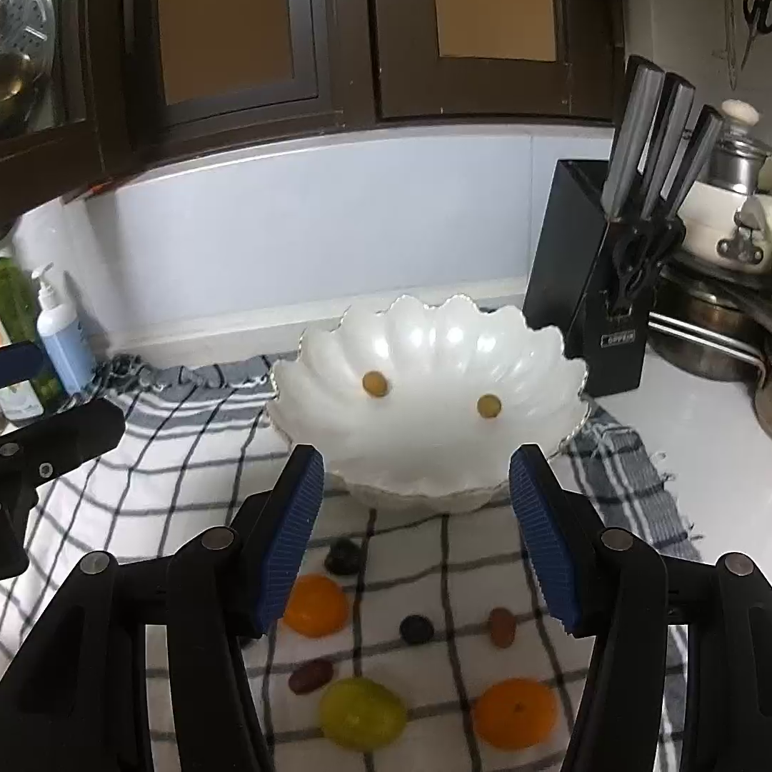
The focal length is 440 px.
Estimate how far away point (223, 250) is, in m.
0.48
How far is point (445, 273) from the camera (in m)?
0.55
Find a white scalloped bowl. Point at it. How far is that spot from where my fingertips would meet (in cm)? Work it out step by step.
Where the fingertips would meet: at (420, 456), depth ≈ 12.9 cm
White scalloped bowl: at (432, 337), depth ≈ 49.6 cm
Ahead = object depth − fingertip depth = 49.6 − 12.9 = 36.7 cm
Right of the fingertips ≈ 1.7 cm
Down from the fingertips ≈ -3.4 cm
Distance = √(ahead² + right² + down²) = √(36.7² + 1.7² + (-3.4)²) = 36.9 cm
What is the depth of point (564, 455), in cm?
37.5
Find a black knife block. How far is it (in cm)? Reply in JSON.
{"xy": [610, 287], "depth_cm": 38.7}
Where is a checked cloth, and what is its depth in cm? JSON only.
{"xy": [175, 430], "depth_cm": 42.6}
